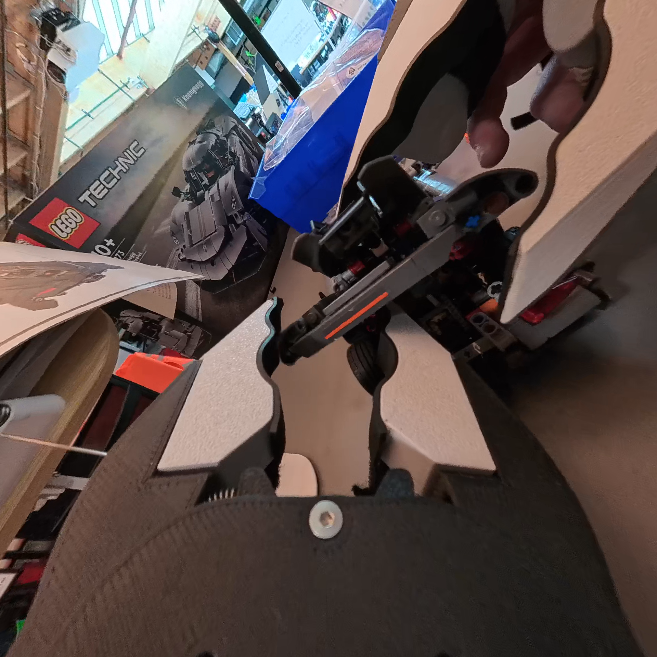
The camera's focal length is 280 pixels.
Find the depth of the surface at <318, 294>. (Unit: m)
Approximately 0.338m.
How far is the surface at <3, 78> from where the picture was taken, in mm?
Roughly 3137mm.
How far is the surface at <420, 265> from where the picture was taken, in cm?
Approximately 9.2cm.
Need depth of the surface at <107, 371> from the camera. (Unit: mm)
159mm or so.
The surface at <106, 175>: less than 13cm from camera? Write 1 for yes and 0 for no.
0
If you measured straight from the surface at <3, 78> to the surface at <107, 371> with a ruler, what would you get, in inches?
About 215.1in apart.
